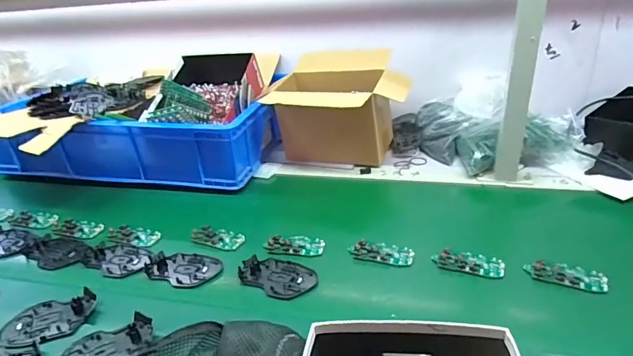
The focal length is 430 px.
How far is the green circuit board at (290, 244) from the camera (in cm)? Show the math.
Endpoints: (264, 243), (324, 248)
Actual span ≈ 9.8 cm
Span in pixels = √((324 - 264)² + (248 - 243)²) = 60 px
Distance from the camera = focal length × actual span / span in pixels = 430 × 9.8 / 60 = 70.2 cm
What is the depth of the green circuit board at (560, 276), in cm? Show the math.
Endpoints: (522, 266), (608, 286)
Actual span ≈ 12.2 cm
Span in pixels = √((608 - 522)² + (286 - 266)²) = 88 px
Distance from the camera = focal length × actual span / span in pixels = 430 × 12.2 / 88 = 59.6 cm
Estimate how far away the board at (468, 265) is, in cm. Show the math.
Endpoints: (432, 256), (505, 270)
Actual span ≈ 10.8 cm
Span in pixels = √((505 - 432)² + (270 - 256)²) = 74 px
Distance from the camera = focal length × actual span / span in pixels = 430 × 10.8 / 74 = 62.8 cm
